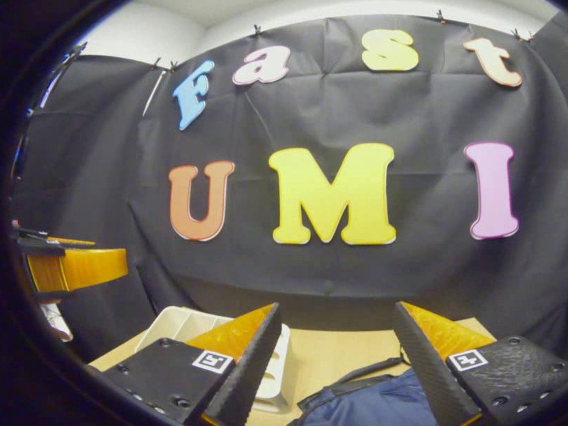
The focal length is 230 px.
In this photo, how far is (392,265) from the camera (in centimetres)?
55.9

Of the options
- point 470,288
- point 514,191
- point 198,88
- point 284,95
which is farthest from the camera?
point 198,88

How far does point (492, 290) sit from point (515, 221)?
261mm

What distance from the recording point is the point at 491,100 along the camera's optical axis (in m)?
0.422

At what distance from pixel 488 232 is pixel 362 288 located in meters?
0.410

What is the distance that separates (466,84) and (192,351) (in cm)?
90.2

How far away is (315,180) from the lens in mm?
646

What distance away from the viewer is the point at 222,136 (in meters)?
0.763

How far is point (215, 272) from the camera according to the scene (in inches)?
29.92

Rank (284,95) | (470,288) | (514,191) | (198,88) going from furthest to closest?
(198,88) → (284,95) → (470,288) → (514,191)

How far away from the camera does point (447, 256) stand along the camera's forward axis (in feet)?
1.633

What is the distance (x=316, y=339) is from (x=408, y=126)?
31.69 inches

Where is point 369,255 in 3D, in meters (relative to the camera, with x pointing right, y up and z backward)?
(0.231, -0.131, -0.588)

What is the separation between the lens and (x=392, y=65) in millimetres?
555

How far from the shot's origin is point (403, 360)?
17.38 inches

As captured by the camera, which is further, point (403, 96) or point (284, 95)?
point (284, 95)

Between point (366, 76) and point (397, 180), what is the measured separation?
1.353ft

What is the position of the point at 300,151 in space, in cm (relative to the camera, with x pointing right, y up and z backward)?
(4.3, 20.8, -66.3)

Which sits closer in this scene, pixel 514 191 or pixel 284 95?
pixel 514 191

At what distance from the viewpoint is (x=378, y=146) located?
0.577 metres

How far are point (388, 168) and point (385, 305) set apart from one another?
0.446m

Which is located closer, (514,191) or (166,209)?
(514,191)

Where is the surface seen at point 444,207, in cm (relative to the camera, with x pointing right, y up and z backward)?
(42.0, 2.4, -50.0)
